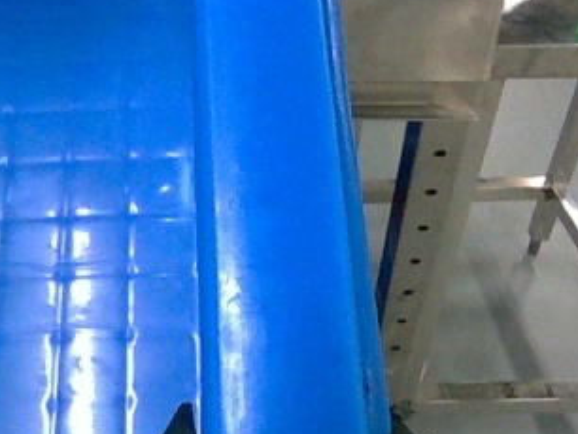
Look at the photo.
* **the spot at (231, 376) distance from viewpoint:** 74 millimetres
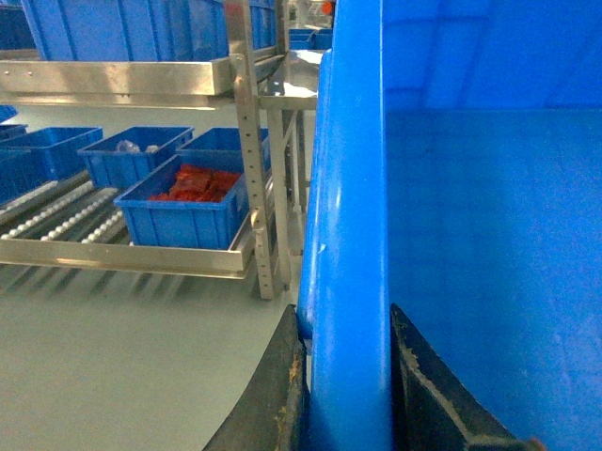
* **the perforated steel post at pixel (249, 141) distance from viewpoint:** 1095 millimetres
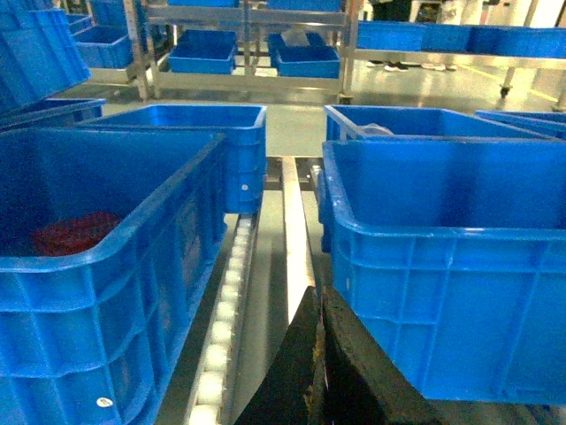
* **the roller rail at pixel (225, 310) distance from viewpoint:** 426 millimetres
